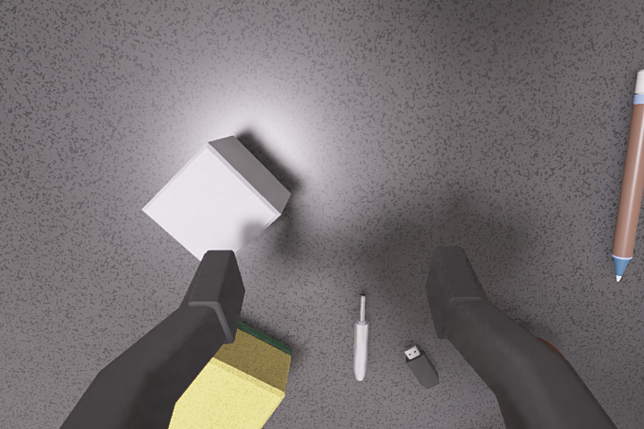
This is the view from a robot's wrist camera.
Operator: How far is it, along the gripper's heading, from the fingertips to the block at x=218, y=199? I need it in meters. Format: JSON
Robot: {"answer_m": 0.030}
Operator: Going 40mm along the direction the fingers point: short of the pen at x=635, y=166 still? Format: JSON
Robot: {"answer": true}
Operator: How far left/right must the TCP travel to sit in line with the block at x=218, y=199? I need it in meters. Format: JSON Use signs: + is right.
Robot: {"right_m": -0.049}
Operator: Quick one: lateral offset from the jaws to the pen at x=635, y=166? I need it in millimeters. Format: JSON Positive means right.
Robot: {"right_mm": 157}
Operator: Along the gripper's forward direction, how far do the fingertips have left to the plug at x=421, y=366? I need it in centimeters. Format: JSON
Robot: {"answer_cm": 1.3}
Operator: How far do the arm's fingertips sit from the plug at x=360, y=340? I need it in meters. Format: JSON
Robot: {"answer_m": 0.093}
